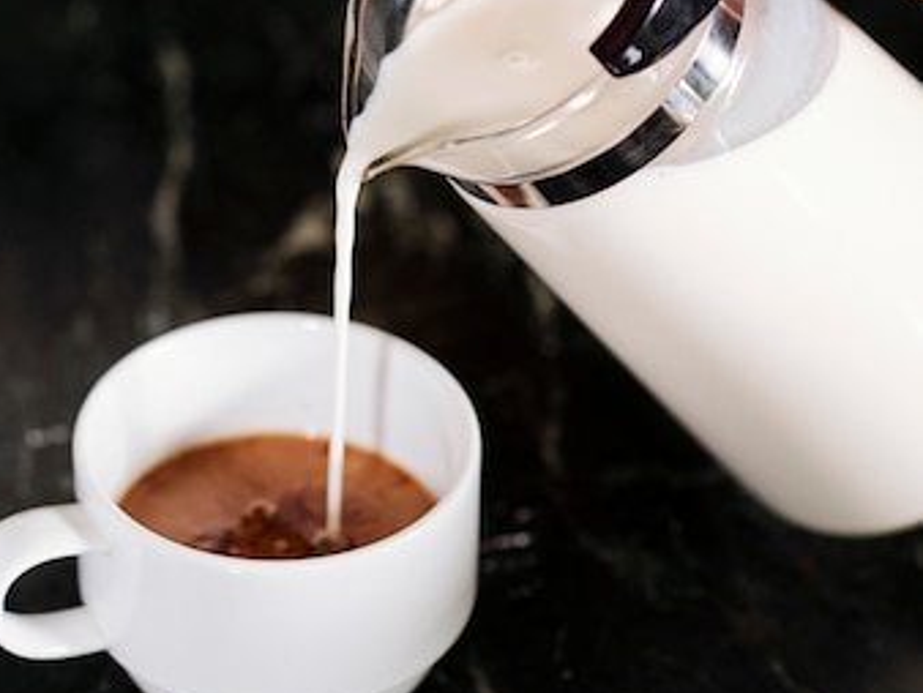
The spot at pixel (711, 536): less than 1 m from camera? (yes/no)
Yes.
how far away is the metal rim of pitcher at pixel (643, 132) from the camera in this shot
Approximately 0.689 m.
For this image, is the cup handle at pixel (20, 560) less than 0.6 m away from the camera? (yes/no)
No.
How far is the metal rim of pitcher at pixel (643, 132) from the cup handle at pixel (20, 560)?
Approximately 0.158 m.
